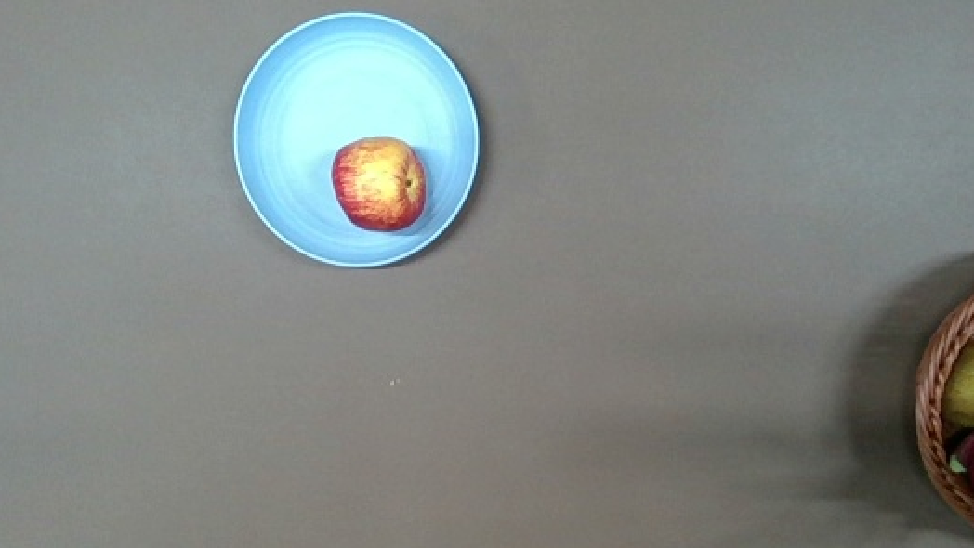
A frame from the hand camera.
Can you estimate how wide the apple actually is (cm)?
6.9 centimeters
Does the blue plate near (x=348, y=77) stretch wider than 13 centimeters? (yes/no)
yes
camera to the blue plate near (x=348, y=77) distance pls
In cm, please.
58.7 centimeters
